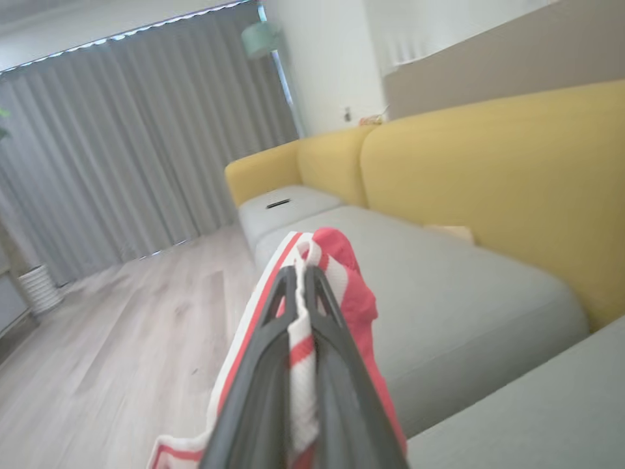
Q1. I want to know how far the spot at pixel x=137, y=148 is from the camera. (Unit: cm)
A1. 323.5 cm

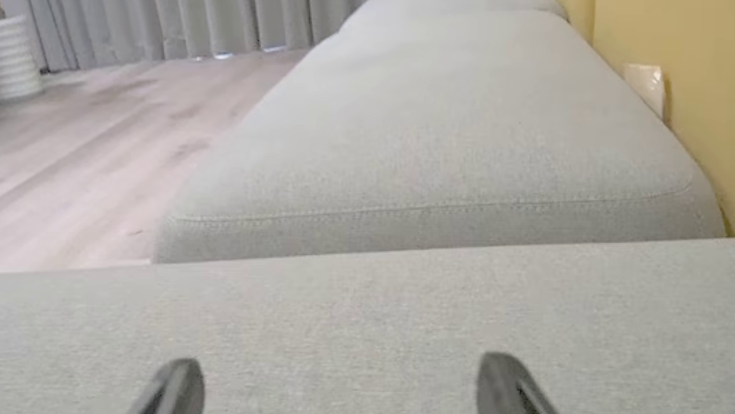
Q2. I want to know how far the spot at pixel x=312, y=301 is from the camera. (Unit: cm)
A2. 38.8 cm

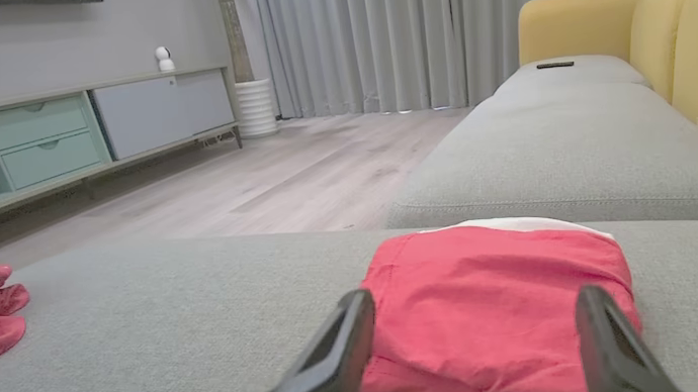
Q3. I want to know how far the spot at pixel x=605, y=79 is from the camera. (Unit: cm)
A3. 154.9 cm

